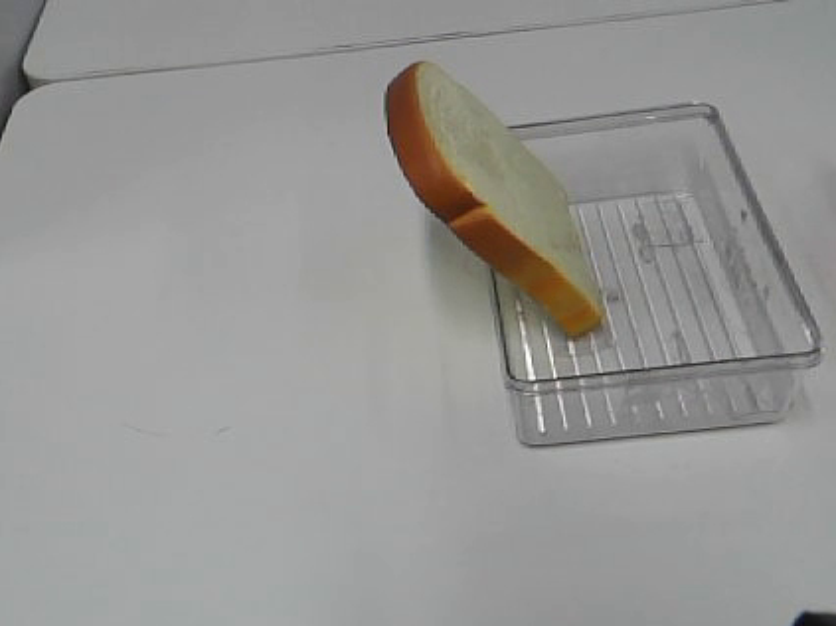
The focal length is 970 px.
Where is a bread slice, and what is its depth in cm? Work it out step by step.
Pixel: (469, 168)
Edge pixels: (388, 88), (602, 301)
Size in pixels = √((602 − 388)² + (301 − 88)²) = 302 px
Actual size ≈ 14.6 cm
Distance from the camera = focal length × actual size ÷ size in pixels = 970 × 14.6 ÷ 302 = 46.9 cm
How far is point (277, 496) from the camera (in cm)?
44.4
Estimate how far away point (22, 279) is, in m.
0.561
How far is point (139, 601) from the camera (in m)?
0.416
